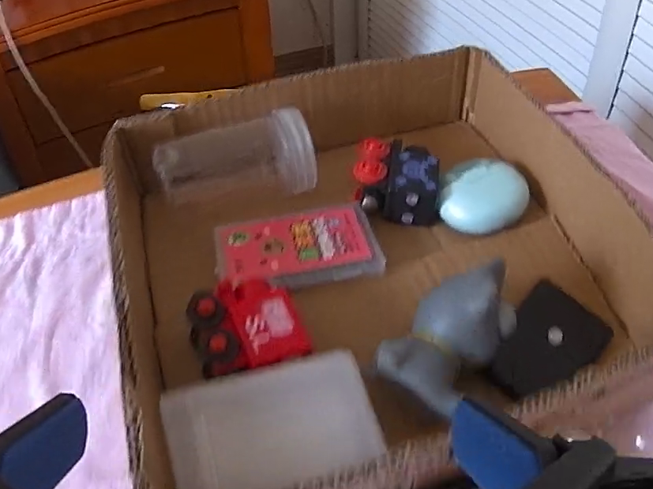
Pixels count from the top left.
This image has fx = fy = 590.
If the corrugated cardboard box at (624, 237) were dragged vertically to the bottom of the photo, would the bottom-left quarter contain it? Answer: No.
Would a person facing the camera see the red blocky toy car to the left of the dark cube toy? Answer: No.
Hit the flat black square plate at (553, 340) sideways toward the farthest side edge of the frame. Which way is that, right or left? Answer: Left.
